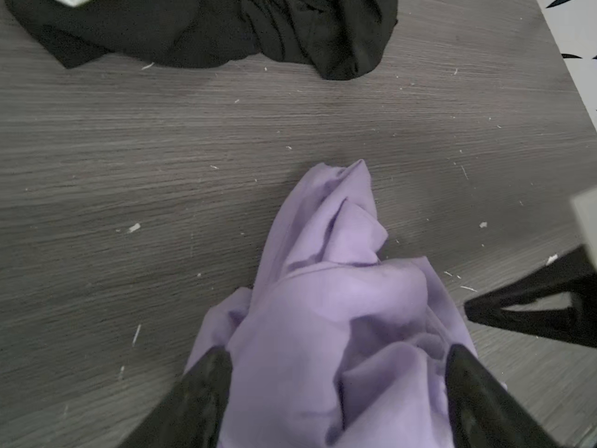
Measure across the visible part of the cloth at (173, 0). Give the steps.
Physical span ≈ 28.8 cm
Edges: (5, 0), (396, 0)
Span in the image = 396 − 5 = 391 px
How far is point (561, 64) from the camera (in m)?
0.570
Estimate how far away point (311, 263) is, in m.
0.173
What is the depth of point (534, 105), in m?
0.474
